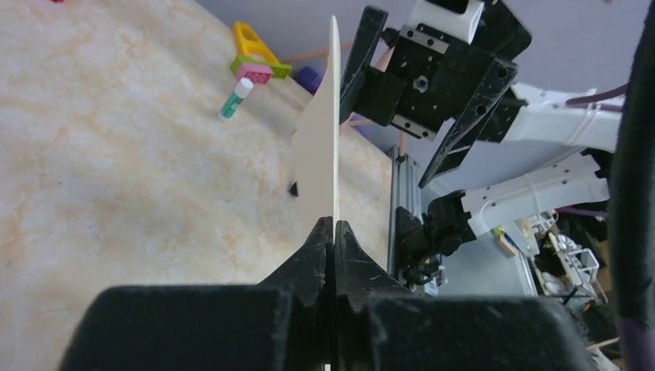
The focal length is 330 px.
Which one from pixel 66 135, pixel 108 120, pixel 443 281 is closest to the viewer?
pixel 66 135

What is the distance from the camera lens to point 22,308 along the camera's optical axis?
0.890 ft

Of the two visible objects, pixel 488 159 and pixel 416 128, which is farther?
pixel 488 159

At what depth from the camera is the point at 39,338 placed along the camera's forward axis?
0.879 ft

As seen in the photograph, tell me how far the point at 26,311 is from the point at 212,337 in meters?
0.35

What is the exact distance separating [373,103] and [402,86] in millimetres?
34

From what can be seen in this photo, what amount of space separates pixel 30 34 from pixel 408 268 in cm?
64.7

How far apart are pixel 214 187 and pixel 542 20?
26.13 inches

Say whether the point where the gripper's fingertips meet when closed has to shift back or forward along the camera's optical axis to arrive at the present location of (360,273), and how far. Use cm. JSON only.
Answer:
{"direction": "back", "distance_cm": 6.3}

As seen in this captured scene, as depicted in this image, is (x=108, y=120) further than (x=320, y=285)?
Yes

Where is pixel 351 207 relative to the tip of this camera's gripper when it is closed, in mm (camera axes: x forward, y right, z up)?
(477, 35, -22)

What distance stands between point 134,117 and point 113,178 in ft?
0.32

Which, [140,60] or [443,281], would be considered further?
[443,281]

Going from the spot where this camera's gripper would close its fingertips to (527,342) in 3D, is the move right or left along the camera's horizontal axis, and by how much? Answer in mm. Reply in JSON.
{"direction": "right", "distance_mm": 18}

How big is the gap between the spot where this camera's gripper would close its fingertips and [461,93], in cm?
21.3

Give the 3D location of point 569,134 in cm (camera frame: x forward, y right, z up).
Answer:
(41.0, 29.4, 6.4)

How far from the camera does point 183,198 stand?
41.5 centimetres

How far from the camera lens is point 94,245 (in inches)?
12.84

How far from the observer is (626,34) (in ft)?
2.01

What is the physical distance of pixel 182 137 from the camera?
0.46 meters

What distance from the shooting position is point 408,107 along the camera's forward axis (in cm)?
33.4

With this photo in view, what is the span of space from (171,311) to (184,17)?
70.2cm

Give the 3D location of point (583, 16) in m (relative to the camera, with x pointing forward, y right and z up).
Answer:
(0.612, 0.465, 0.313)

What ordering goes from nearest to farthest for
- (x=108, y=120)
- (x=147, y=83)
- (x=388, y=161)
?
(x=108, y=120) → (x=147, y=83) → (x=388, y=161)

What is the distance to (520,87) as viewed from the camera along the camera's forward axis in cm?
41.6

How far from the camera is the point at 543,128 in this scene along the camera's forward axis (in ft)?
1.32

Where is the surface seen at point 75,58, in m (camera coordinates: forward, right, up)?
(0.418, -0.327, 0.161)
